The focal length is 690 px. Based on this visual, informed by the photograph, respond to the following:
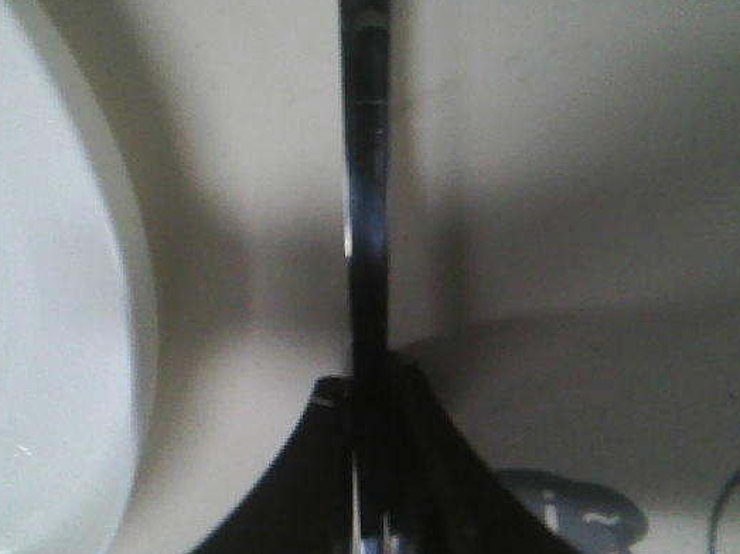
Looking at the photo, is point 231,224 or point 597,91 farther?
point 231,224

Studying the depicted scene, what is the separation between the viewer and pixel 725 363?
0.370 feet

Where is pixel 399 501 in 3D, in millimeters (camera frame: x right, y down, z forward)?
(4, 31, 99)

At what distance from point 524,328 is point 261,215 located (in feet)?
0.163

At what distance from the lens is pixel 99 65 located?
12.0 cm

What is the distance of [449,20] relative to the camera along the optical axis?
10.5cm

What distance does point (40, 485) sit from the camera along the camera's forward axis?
0.152m

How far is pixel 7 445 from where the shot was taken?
0.505ft

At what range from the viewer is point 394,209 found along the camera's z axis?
11.7 centimetres

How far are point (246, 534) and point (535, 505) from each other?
2.88 inches

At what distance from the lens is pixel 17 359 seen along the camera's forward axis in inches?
5.71

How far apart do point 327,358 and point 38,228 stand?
0.196 feet

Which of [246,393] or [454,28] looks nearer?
[454,28]

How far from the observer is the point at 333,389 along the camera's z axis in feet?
0.353

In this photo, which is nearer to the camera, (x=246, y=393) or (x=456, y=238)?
(x=456, y=238)

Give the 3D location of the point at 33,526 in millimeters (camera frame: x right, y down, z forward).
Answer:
(-73, 54, 155)

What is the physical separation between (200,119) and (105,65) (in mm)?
19

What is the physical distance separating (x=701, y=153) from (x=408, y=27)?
0.048 meters

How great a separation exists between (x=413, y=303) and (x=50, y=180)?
0.069m

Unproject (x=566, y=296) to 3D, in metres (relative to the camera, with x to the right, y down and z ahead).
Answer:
(0.032, 0.003, 0.115)

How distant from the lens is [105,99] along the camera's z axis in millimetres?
122
